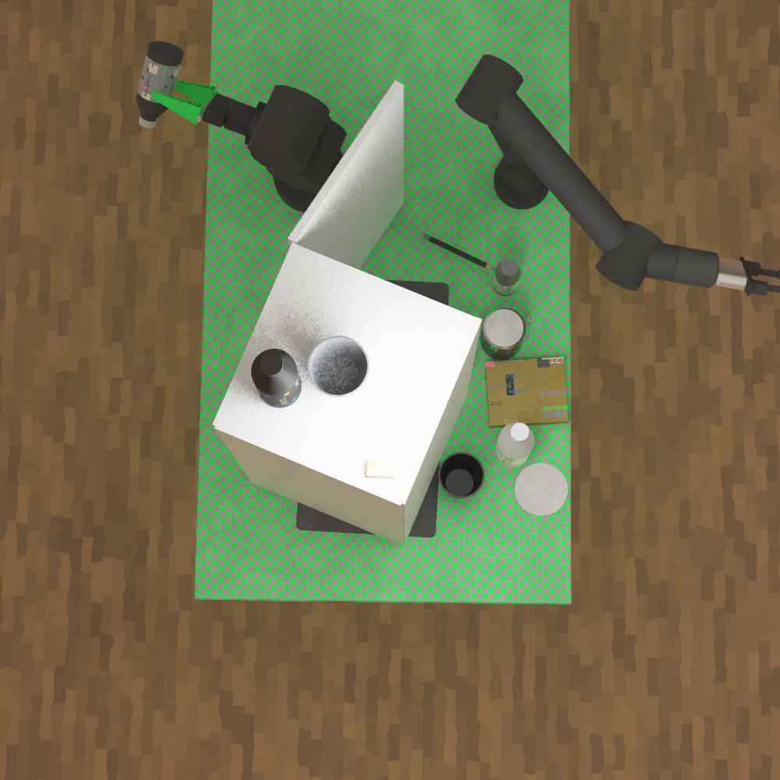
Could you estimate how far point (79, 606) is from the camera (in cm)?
409.1

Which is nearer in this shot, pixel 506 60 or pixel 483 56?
pixel 483 56

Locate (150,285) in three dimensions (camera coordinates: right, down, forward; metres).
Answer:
(-0.538, -0.234, 4.210)

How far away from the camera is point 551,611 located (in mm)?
4081

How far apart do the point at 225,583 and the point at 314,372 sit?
0.762 m

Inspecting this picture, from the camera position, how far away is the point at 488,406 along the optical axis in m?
3.275

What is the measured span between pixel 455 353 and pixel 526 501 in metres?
0.679

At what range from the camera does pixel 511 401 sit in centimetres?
327.7

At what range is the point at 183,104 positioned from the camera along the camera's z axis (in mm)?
3177

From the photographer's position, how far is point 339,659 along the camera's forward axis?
4067mm

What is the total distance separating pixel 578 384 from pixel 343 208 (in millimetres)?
1412

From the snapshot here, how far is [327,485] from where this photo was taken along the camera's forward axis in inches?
109.06

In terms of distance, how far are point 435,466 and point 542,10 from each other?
0.876 meters

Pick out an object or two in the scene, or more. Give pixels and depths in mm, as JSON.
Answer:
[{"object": "block", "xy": [380, 469], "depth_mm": 2616}, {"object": "pen", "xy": [456, 251], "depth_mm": 3342}]

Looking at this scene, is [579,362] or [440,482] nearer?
[440,482]

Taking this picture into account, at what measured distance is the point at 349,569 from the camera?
3.258m

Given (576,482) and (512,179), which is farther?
(576,482)

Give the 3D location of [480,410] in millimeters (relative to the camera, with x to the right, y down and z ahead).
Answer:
(160, 36, 3302)
